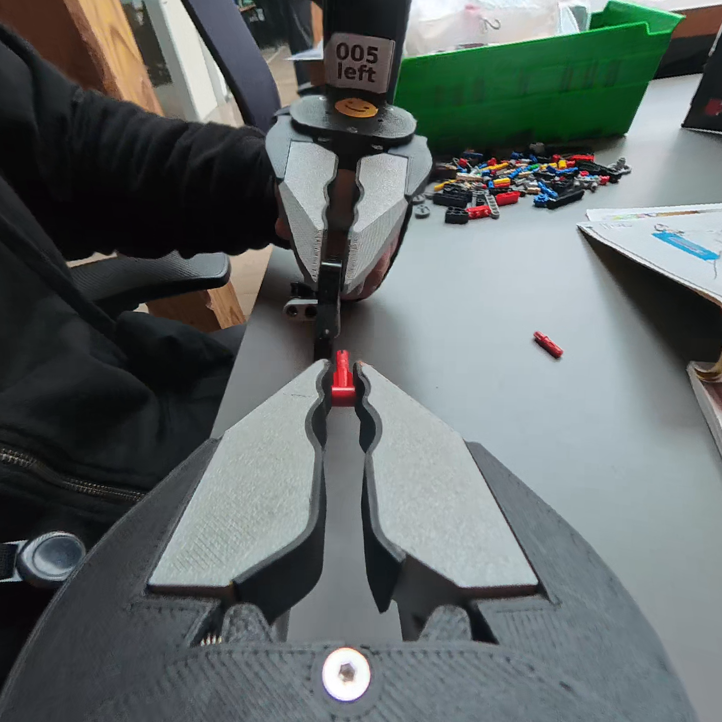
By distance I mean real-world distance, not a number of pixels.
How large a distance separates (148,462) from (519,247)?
33.6cm

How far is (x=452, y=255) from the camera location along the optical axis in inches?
14.34

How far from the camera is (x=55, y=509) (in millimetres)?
198

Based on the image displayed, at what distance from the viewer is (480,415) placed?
0.745ft

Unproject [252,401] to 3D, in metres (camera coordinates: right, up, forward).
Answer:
(-0.071, -0.029, 0.254)

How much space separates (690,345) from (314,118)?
0.855 feet

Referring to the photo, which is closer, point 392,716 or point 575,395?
point 392,716

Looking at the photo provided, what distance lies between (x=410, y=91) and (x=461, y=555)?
1.795 feet

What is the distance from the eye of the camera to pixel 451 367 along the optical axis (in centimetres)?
25.9

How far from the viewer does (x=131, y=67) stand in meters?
0.822

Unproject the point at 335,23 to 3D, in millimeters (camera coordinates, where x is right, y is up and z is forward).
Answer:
(-14, 175, 230)

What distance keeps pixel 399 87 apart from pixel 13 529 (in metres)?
0.544

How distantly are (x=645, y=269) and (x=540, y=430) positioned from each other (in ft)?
0.608

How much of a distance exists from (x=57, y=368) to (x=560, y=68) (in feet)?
1.858

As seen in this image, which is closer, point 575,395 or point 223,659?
point 223,659

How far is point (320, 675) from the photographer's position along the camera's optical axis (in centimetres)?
4.5

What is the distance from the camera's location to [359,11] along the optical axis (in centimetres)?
22.5

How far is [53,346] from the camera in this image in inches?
9.36

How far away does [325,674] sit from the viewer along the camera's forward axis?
0.149 ft

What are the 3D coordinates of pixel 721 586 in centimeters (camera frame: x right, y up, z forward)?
(14.2, -9.0, 15.2)
